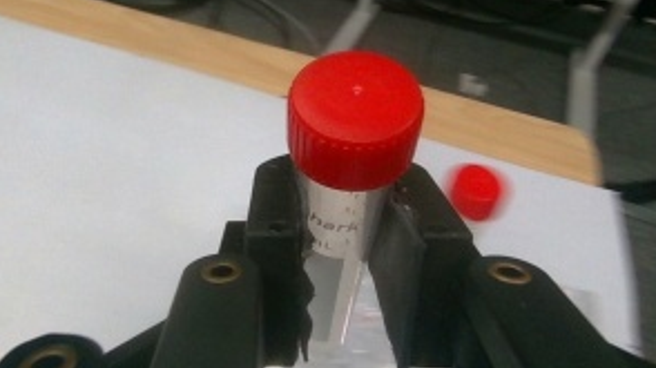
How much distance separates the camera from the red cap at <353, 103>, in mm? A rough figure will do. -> Roughly 60 millimeters.
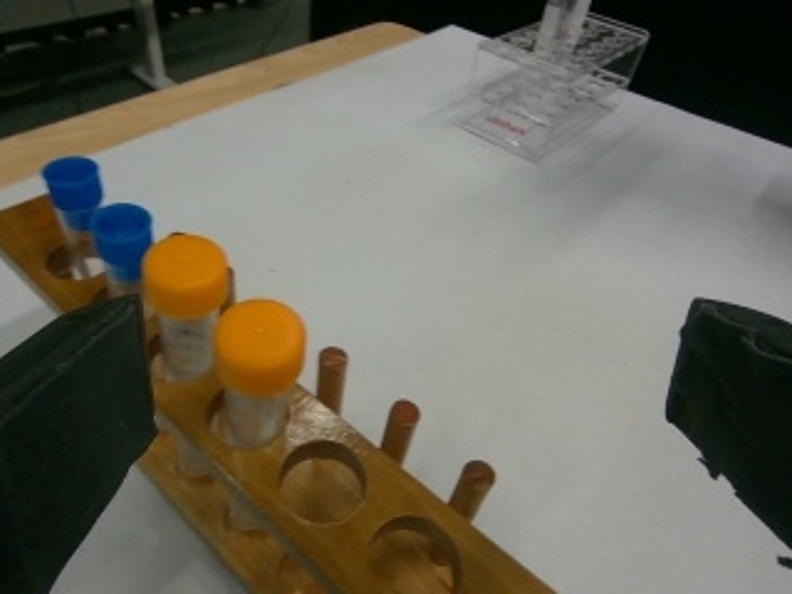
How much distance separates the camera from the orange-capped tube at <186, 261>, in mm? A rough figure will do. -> Roughly 136 millimeters.
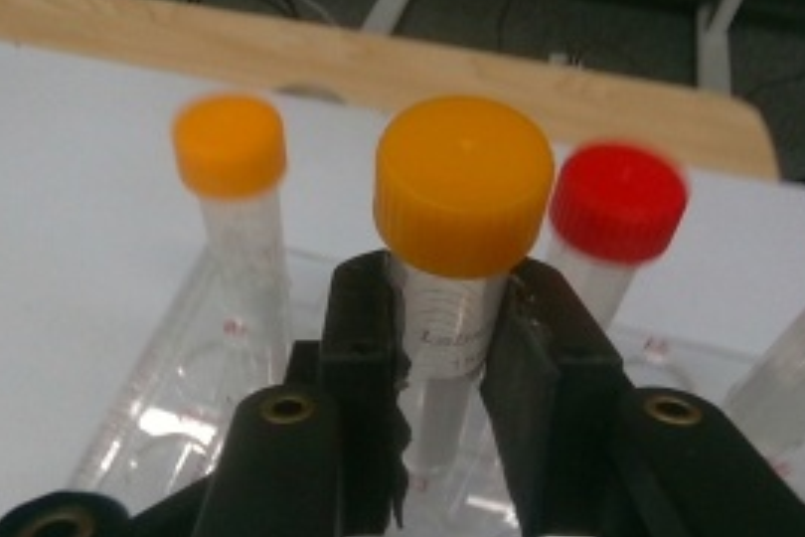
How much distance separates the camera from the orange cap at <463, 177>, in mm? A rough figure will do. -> Roughly 60 millimeters.
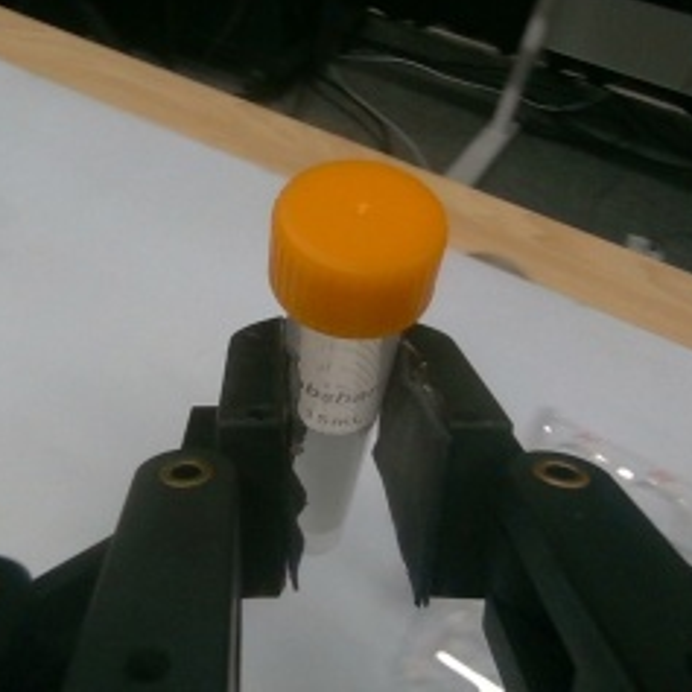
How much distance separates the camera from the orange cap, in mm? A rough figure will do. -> Roughly 59 millimeters.
